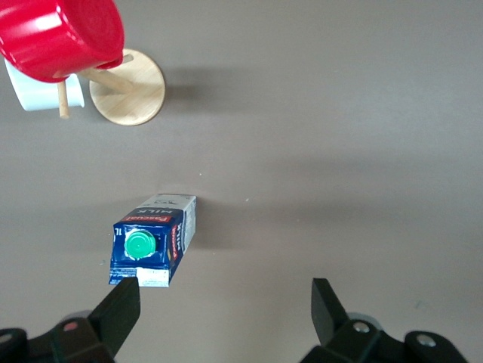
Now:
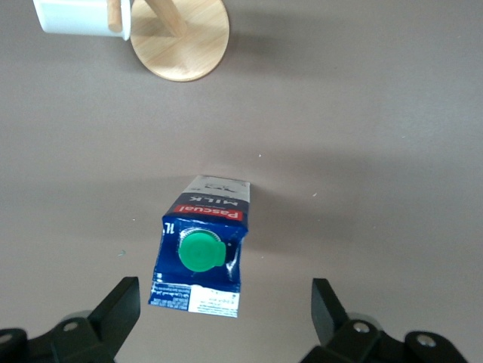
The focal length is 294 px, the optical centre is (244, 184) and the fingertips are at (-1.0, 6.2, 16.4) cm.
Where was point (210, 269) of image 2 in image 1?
[147, 256]
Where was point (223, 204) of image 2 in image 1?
[160, 213]
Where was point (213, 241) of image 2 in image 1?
[148, 237]
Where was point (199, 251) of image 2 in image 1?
[138, 245]
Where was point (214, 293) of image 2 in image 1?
[152, 271]
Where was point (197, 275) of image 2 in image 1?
[139, 261]
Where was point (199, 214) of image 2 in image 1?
[139, 221]
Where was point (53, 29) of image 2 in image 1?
[31, 108]
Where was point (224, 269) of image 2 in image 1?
[157, 255]
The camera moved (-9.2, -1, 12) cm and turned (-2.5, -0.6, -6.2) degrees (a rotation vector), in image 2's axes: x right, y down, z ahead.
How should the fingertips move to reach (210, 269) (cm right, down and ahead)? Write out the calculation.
In image 1: (147, 256)
Lens distortion: small
Without the rotation = (147, 256) rotated by (2.5, 0.6, 6.2) degrees = (145, 232)
Parallax in x = 145 - 210 = -65 px
Pixels from centre = 145 - 244 = -99 px
Depth = (focal length · move right - pixels from centre · move ahead) / parallax = (294 · (-9.2) - (-99) · 12) / (-65) = (-2704.8 - (-1188)) / (-65) = -1516.8 / (-65) = 23.3 cm
Right of the camera = (x - centre x) · depth / focal length = (210 - 244) · 23.3 / 294 = -2.7 cm
Down from the camera = (y - centre y) · depth / focal length = (269 - 184) · 23.3 / 294 = 6.7 cm
Offset = (right, down, depth) - fingertips = (-2.7, 6.7, 23.3) - (-1.0, 6.2, 16.4) = (-1.7, 0.5, 6.9) cm
Between the fingers? no
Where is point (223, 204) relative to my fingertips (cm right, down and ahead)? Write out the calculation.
In image 1: (160, 213)
Lens distortion: small
Without the rotation = (160, 213) rotated by (2.5, 0.6, 6.2) degrees = (162, 191)
Parallax in x = 162 - 223 = -61 px
Pixels from centre = 162 - 244 = -82 px
Depth = (focal length · move right - pixels from centre · move ahead) / parallax = (294 · (-9.2) - (-82) · 12) / (-61) = (-2704.8 - (-984)) / (-61) = -1720.8 / (-61) = 28.2 cm
Right of the camera = (x - centre x) · depth / focal length = (223 - 244) · 28.2 / 294 = -2.0 cm
Down from the camera = (y - centre y) · depth / focal length = (204 - 184) · 28.2 / 294 = 1.9 cm
Offset = (right, down, depth) - fingertips = (-2.0, 1.9, 28.2) - (-1.0, 6.2, 16.4) = (-1.0, -4.3, 11.8) cm
Between the fingers? no
